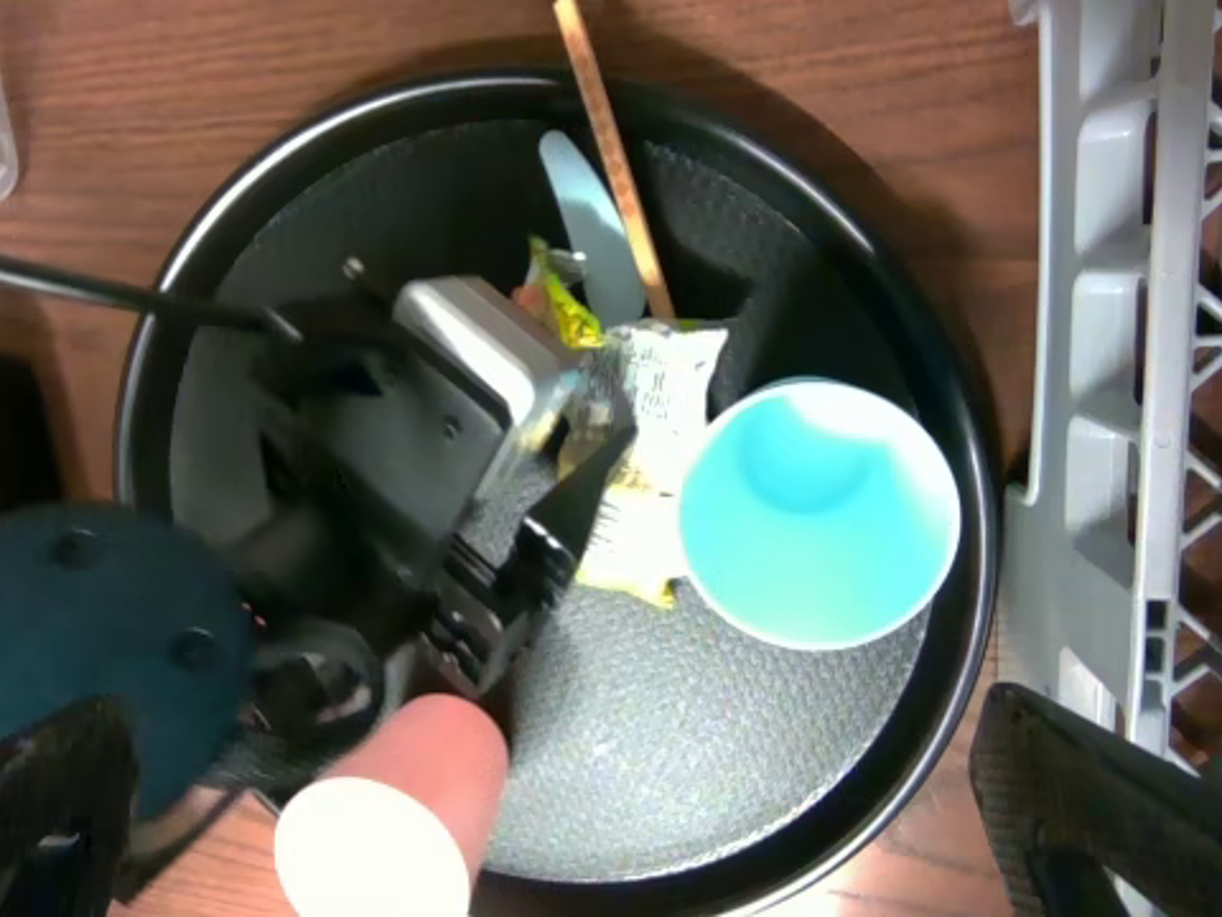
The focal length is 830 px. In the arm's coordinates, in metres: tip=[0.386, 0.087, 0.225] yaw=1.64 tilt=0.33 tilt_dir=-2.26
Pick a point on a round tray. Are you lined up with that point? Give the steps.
Round tray: pixel (721, 752)
Where the gripper would land: (687, 467)
Error right in the image ≈ 0.012 m
Error up in the image ≈ -0.137 m
Image right, in the arm's axes = (cos(yaw), sin(yaw)) = (cos(1.64), sin(1.64)) = (-0.069, 0.998)
Image up, in the arm's axes = (-sin(yaw), cos(yaw)) = (-0.998, -0.069)
Move = error right · image right + error up · image up = 0.012 · (-0.069, 0.998) + (-0.137) · (-0.998, -0.069) = (0.136, 0.021) m
Target = tip + move = (0.386, 0.087) + (0.136, 0.021) = (0.522, 0.108) m
Length of the move = √(0.136² + 0.021²) = 0.138 m
Lined up (within 0.02 m)? 0.138 ≥ 0.02, so no
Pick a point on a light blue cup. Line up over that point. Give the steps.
Light blue cup: pixel (818, 497)
Where the gripper would land: (687, 467)
Error right in the image ≈ 0.042 m
Error up in the image ≈ -0.022 m
Image right, in the arm's axes = (cos(yaw), sin(yaw)) = (cos(1.64), sin(1.64)) = (-0.069, 0.998)
Image up, in the arm's axes = (-sin(yaw), cos(yaw)) = (-0.998, -0.069)
Move = error right · image right + error up · image up = 0.042 · (-0.069, 0.998) + (-0.022) · (-0.998, -0.069) = (0.019, 0.043) m
Target = tip + move = (0.386, 0.087) + (0.019, 0.043) = (0.405, 0.130) m
Length of the move = √(0.019² + 0.043²) = 0.047 m
Lined up before the move (within 0.02 m)? 0.047 ≥ 0.02, so no
